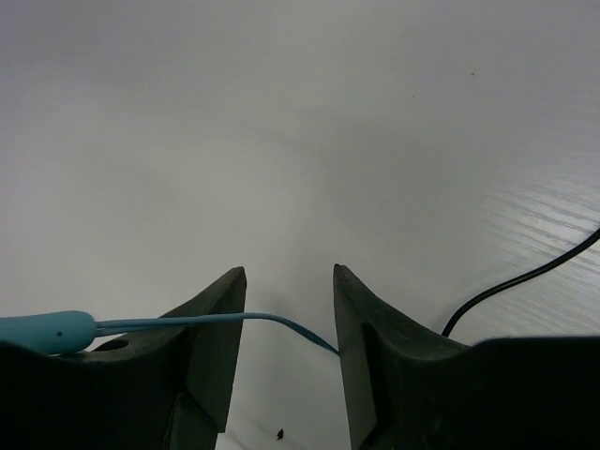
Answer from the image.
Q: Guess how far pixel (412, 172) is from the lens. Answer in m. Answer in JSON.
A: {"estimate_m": 0.173}
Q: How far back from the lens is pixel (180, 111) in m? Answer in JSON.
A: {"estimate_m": 0.253}
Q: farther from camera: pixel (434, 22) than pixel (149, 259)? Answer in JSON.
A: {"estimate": false}
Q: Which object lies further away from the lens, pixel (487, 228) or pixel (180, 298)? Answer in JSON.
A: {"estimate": "pixel (180, 298)"}
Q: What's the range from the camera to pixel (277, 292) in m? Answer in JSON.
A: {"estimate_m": 0.194}
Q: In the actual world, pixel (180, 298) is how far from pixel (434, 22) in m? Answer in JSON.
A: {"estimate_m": 0.205}
